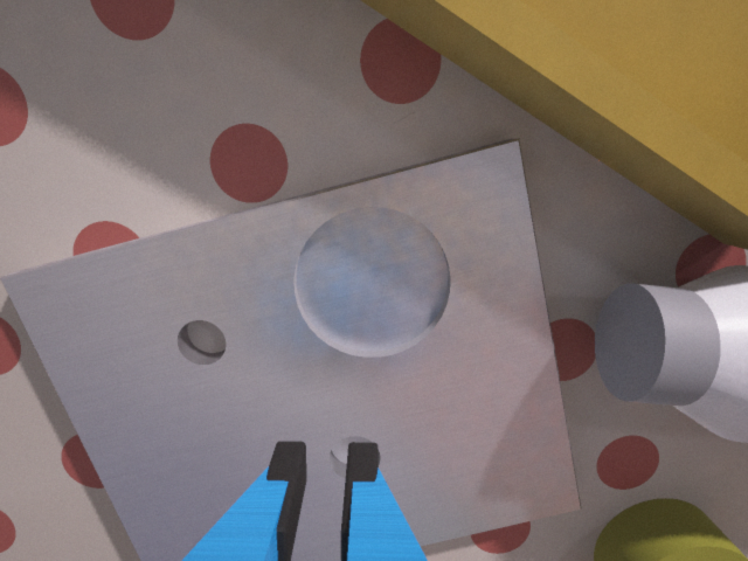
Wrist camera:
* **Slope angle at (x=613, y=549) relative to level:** 90 degrees
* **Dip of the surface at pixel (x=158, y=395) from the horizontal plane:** 0 degrees
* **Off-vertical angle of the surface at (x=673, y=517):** 0 degrees
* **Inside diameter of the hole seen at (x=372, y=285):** 1.7 inches
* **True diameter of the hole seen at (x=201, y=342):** 0.5 inches
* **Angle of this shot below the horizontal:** 74 degrees
